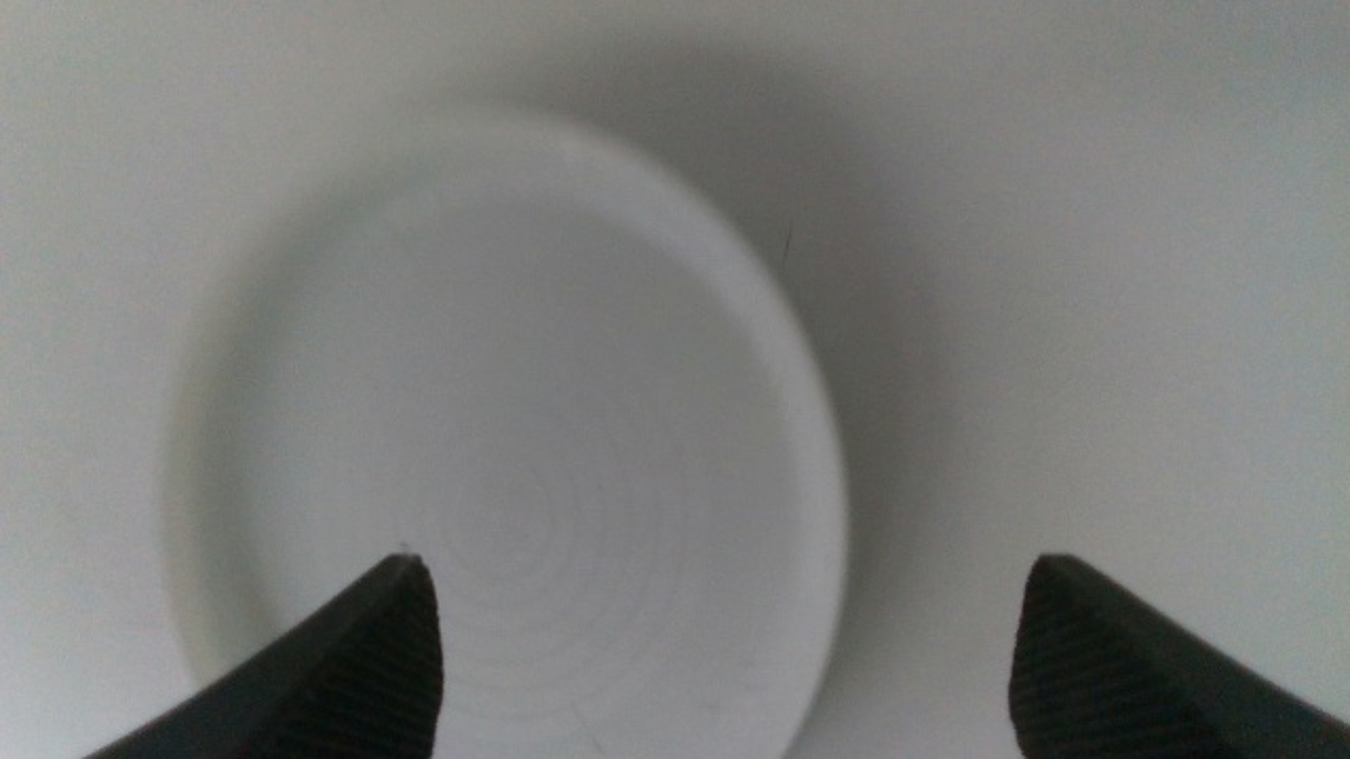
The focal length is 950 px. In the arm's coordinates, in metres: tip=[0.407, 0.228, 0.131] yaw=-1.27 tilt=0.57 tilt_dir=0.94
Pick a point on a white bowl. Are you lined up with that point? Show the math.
White bowl: pixel (503, 391)
Going straight down, the gripper lands at: (883, 552)
Gap right in the picture ≈ -0.096 m
Gap up in the picture ≈ 0.040 m
Picture right, in the arm's axes = (cos(yaw), sin(yaw)) = (cos(-1.27), sin(-1.27)) = (0.296, -0.955)
Picture up, in the arm's axes = (-sin(yaw), cos(yaw)) = (0.955, 0.296)
Move = gap right · picture right + gap up · picture up = -0.096 · (0.296, -0.955) + 0.040 · (0.955, 0.296) = (0.010, 0.104) m
New position = tip + move = (0.407, 0.228) + (0.010, 0.104) = (0.417, 0.332) m
Length of the move = √(0.010² + 0.104²) = 0.104 m
Lined up (within 0.02 m)? 0.104 ≥ 0.02, so no
